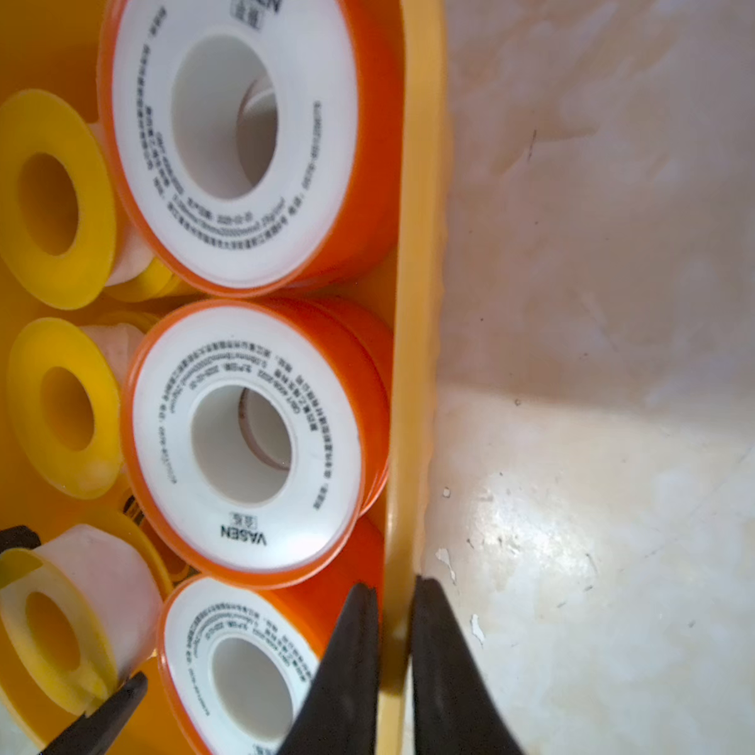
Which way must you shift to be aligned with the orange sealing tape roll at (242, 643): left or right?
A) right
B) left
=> B)
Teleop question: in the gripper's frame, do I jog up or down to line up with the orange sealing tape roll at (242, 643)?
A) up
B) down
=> B)
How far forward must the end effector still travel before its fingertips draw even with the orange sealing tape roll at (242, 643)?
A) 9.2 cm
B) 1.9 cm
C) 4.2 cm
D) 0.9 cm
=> B)
